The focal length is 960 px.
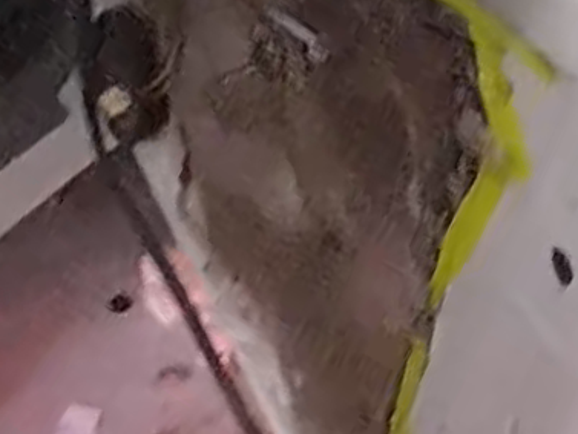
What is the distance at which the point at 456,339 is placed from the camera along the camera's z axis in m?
0.55

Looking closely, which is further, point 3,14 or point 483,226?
point 3,14

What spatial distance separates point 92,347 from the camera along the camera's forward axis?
6.023 ft

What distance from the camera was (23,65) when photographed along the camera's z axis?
1388mm

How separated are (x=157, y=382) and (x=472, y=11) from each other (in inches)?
58.57

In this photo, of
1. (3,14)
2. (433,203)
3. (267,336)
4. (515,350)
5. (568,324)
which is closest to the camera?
(568,324)

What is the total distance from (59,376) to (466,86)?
147.8cm

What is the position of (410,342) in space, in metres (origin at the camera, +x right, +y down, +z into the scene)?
(0.078, 0.081, 0.620)

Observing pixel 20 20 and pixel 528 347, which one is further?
pixel 20 20

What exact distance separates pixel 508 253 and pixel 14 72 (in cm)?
105.6

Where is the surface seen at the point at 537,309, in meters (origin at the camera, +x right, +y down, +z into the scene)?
(0.118, 0.044, 0.461)

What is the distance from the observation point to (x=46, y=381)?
70.72 inches

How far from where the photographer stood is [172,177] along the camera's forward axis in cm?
114.9

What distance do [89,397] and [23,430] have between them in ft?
0.45

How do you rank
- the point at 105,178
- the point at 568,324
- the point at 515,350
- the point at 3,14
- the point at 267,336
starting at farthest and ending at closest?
the point at 105,178, the point at 3,14, the point at 267,336, the point at 515,350, the point at 568,324

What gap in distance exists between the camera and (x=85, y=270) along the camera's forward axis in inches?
71.29

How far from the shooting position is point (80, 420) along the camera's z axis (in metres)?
1.80

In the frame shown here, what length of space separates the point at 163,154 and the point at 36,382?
803mm

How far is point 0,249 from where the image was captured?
170.7 centimetres

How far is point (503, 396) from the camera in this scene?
1.697 feet

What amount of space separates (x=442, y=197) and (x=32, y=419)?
1432mm

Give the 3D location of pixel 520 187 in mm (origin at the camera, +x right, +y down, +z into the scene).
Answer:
(109, -14, 458)

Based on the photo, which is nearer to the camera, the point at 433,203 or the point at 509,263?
the point at 509,263
